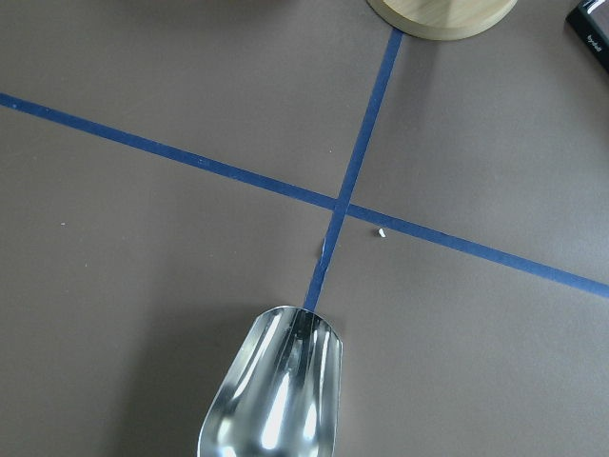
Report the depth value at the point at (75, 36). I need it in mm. 370
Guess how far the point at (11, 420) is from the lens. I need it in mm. 349
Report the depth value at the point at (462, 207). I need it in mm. 362
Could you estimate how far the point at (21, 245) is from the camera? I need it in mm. 358
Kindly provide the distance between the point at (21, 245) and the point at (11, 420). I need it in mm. 140
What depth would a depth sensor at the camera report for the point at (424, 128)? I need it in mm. 366
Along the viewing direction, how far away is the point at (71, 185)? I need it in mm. 362
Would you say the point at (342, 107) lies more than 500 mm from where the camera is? Nope.
